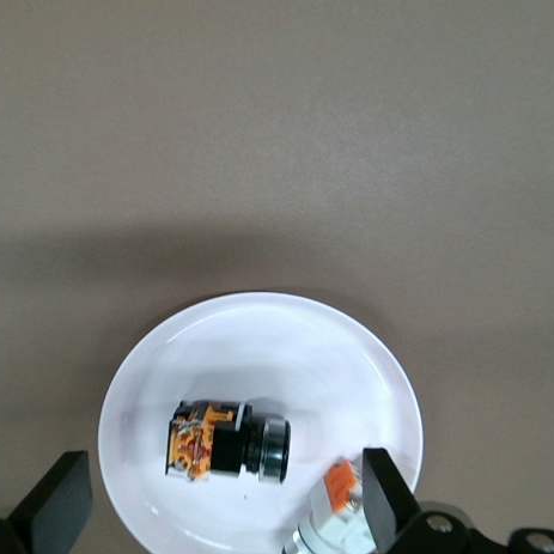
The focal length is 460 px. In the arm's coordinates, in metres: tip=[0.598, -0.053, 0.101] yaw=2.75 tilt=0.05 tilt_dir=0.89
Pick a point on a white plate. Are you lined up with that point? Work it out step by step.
White plate: at (284, 353)
Going straight down, the gripper lands at: (238, 361)
Offset right in the picture ≈ 0.026 m
Offset up in the picture ≈ 0.005 m
Picture right, in the arm's axes = (cos(yaw), sin(yaw)) = (cos(2.75), sin(2.75)) = (-0.924, 0.382)
Picture up, in the arm's axes = (-sin(yaw), cos(yaw)) = (-0.382, -0.924)
Move = offset right × picture right + offset up × picture up = 0.026 × (-0.924, 0.382) + 0.005 × (-0.382, -0.924) = (-0.026, 0.005) m
Goal = tip + move = (0.598, -0.053) + (-0.026, 0.005) = (0.572, -0.048) m
Distance to move = √((-0.026)² + 0.005²) = 0.026 m
Lined up (within 0.02 m)? 0.026 ≥ 0.02, so no
